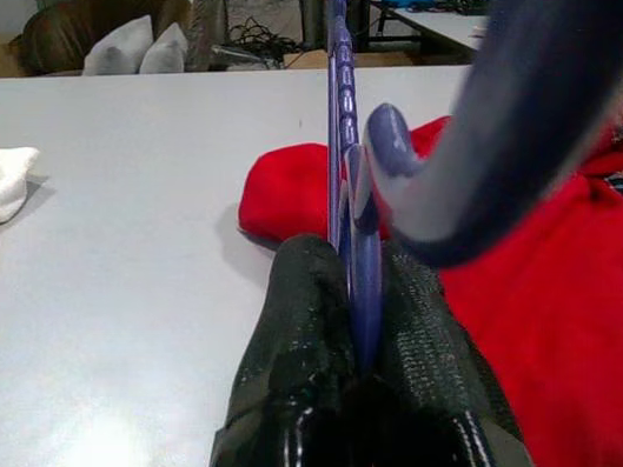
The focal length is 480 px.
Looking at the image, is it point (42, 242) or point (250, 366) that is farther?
point (42, 242)

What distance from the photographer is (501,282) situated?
233mm

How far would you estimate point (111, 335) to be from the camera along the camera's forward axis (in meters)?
0.257

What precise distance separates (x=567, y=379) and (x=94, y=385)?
0.214m

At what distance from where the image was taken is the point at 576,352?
210mm

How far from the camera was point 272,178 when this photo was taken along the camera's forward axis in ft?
1.112

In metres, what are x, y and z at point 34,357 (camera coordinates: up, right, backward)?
(-0.063, -0.142, -0.245)

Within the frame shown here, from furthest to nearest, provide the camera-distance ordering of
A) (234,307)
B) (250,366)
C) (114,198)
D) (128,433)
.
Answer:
(114,198) > (234,307) > (128,433) > (250,366)

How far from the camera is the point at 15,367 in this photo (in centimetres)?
23.9

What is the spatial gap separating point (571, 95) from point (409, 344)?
3.5 cm

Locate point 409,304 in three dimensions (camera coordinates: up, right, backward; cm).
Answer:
(-1.0, 1.4, -6.7)

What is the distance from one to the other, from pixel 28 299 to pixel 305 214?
17.3 centimetres

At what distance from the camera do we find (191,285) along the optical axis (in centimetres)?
29.2

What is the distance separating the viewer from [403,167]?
0.062 m

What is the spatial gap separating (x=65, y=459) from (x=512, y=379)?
18.9 centimetres

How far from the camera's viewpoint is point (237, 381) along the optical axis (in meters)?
0.062

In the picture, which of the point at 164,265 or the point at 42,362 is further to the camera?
the point at 164,265

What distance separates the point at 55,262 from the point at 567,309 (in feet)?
1.003

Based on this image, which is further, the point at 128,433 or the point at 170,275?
the point at 170,275

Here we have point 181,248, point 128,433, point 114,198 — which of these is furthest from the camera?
point 114,198

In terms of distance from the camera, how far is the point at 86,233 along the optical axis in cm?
34.6

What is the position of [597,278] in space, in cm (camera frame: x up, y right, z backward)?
(-2.3, 14.7, -24.0)
